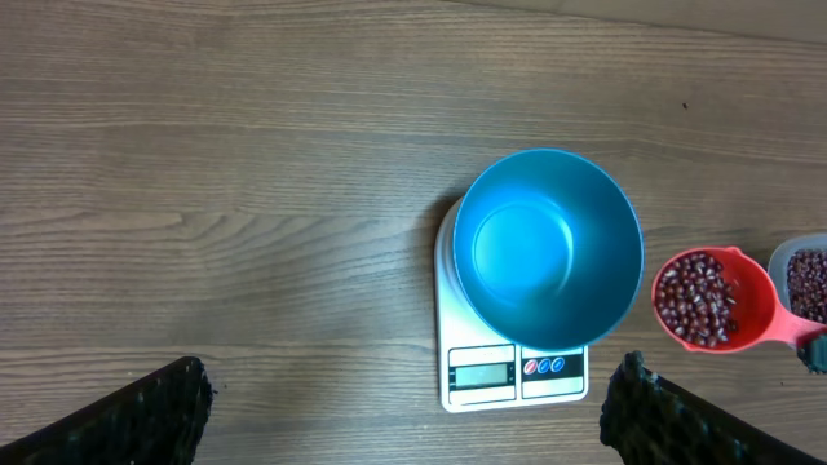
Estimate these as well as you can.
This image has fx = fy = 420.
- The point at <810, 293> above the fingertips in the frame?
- Yes
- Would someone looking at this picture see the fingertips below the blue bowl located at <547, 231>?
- Yes
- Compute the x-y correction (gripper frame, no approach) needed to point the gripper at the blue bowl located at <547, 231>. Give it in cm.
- Right by 13 centimeters and down by 11 centimeters
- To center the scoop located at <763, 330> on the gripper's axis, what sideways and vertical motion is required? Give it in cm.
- Right by 26 centimeters and down by 13 centimeters
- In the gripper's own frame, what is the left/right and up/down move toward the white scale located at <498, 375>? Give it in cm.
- Right by 8 centimeters and down by 23 centimeters
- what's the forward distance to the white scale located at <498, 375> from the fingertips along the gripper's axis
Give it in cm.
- About 23 centimeters
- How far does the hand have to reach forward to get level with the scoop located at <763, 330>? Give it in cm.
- About 17 centimeters
